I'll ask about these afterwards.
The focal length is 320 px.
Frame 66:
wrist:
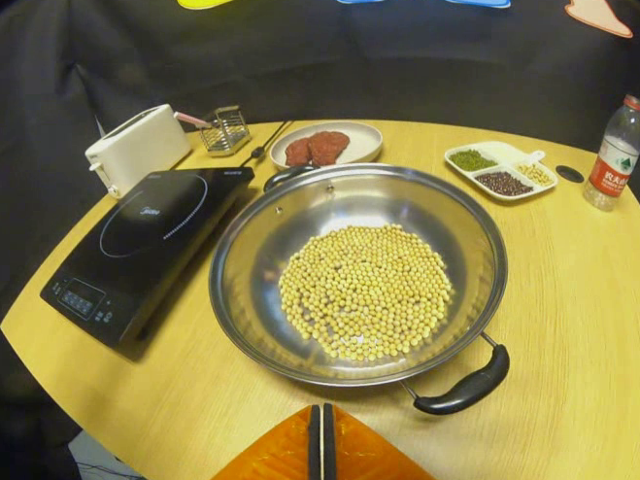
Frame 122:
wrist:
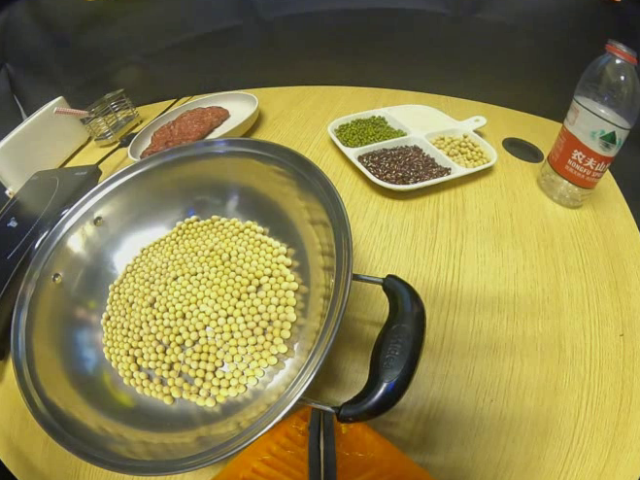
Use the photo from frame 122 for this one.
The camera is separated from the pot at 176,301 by 202 mm.
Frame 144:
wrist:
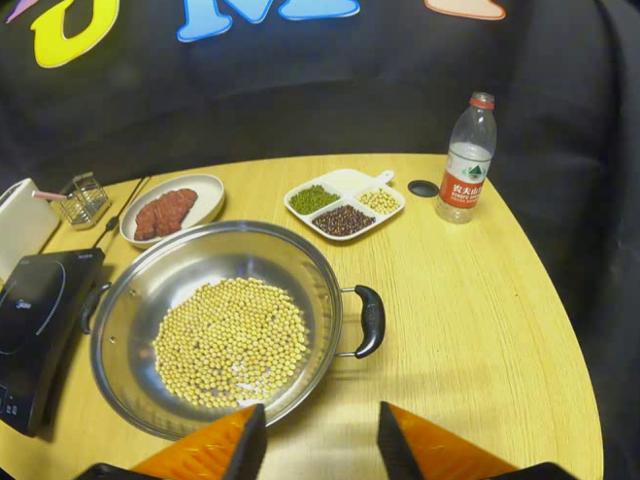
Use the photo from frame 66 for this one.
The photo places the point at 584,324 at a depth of 218 mm.
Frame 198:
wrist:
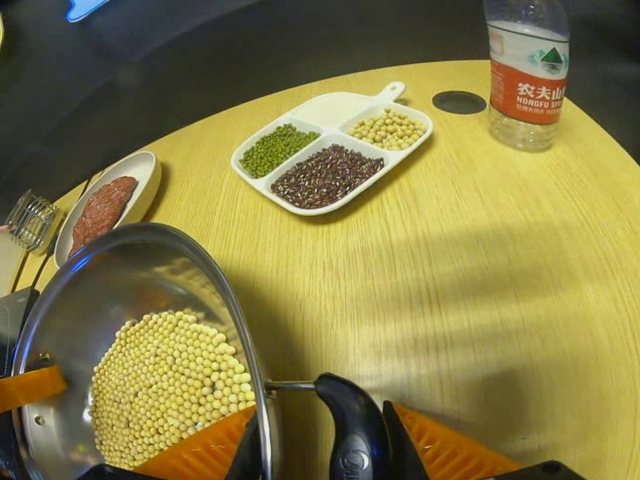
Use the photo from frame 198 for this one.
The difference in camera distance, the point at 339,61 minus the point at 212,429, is 268 mm.
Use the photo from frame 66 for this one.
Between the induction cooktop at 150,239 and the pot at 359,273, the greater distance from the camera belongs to the induction cooktop.
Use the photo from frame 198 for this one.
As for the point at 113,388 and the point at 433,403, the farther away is the point at 113,388.
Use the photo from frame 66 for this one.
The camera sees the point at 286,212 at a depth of 342 mm.
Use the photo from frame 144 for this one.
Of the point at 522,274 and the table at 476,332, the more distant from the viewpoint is the point at 522,274.
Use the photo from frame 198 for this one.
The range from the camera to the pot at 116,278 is 187 mm.
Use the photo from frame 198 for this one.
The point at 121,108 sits 393 mm from the camera.
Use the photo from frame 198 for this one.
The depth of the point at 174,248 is 151 mm.
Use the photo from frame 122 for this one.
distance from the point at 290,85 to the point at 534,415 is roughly 589 mm
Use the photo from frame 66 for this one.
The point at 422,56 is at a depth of 493 mm.
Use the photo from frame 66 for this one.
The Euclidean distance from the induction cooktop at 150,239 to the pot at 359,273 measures 268 mm.
